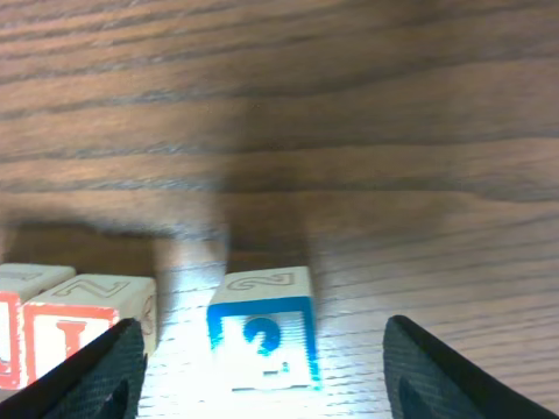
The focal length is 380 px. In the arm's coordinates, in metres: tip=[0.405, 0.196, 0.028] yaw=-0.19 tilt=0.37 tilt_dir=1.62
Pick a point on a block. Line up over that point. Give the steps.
Block: pixel (260, 310)
Spot straight below the gripper: (260, 333)
Error right in the image ≈ 0.000 m
Error up in the image ≈ 0.006 m
Image right, in the arm's axes = (cos(yaw), sin(yaw)) = (cos(-0.19), sin(-0.19)) = (0.982, -0.189)
Image up, in the arm's axes = (-sin(yaw), cos(yaw)) = (0.189, 0.982)
Move = error right × image right + error up × image up = 0.000 × (0.982, -0.189) + 0.006 × (0.189, 0.982) = (0.001, 0.006) m
Goal = tip + move = (0.405, 0.196) + (0.001, 0.006) = (0.406, 0.202) m
Distance to move = √(0.001² + 0.006²) = 0.006 m
Already lined up (within 0.02 m)? 0.006 < 0.02, so yes
